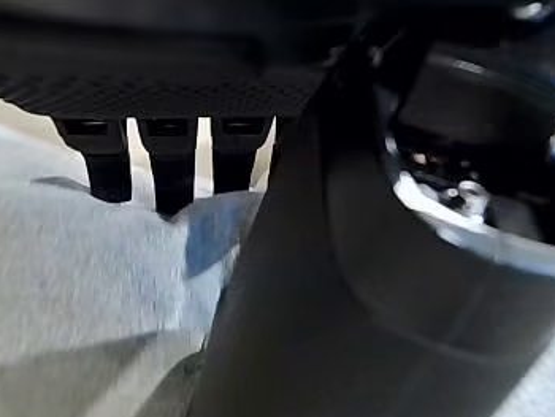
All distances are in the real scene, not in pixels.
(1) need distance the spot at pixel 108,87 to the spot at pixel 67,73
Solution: Around 1.0 cm.
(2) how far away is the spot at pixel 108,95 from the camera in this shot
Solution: Around 7.9 cm.
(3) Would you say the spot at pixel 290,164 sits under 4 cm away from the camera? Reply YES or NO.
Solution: NO.
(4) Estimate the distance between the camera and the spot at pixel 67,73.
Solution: Around 6.6 cm.
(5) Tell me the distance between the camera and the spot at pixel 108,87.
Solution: Around 7.5 cm.
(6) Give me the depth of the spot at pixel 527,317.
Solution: Around 7.0 cm.
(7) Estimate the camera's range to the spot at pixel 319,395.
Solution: Around 8.1 cm.
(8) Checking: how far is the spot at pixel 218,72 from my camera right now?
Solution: Around 6.9 cm.
